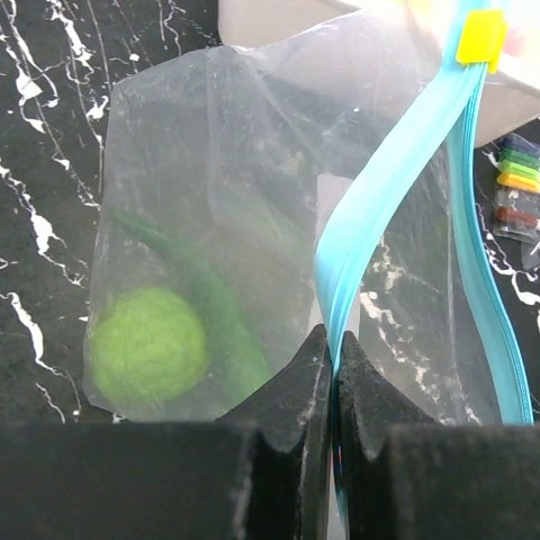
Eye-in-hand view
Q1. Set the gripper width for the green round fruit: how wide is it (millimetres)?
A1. ~78 millimeters

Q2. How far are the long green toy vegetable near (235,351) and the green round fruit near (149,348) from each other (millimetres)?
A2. ~63 millimeters

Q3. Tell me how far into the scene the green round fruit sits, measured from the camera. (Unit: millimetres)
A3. ~355 millimeters

